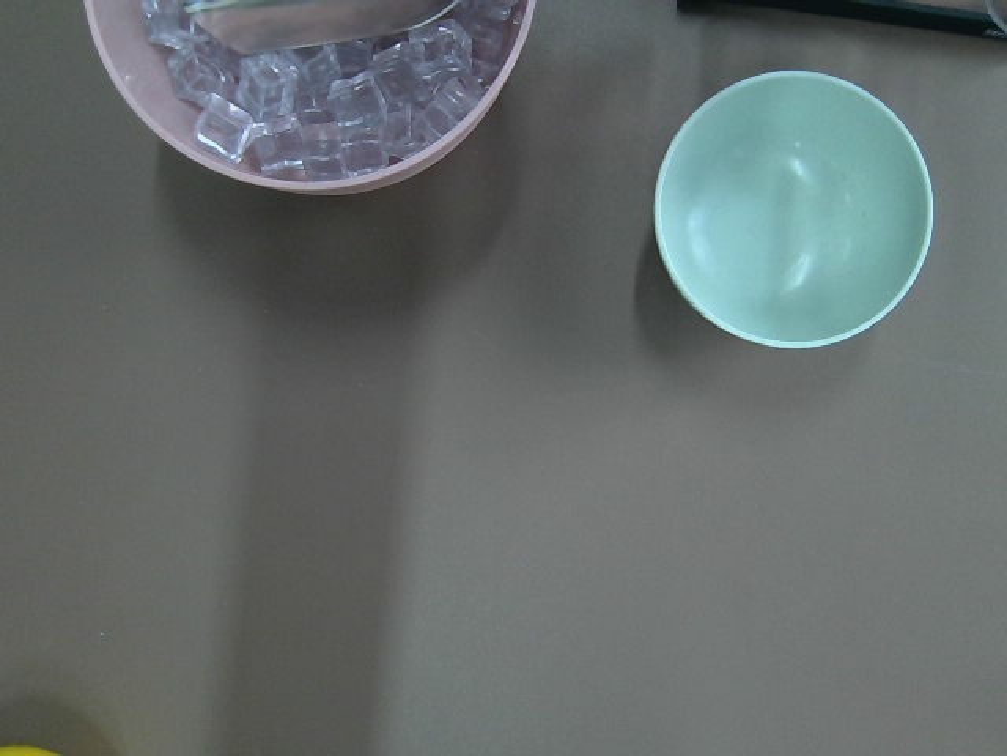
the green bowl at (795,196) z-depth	40.3 cm
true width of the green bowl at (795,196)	13.5 cm
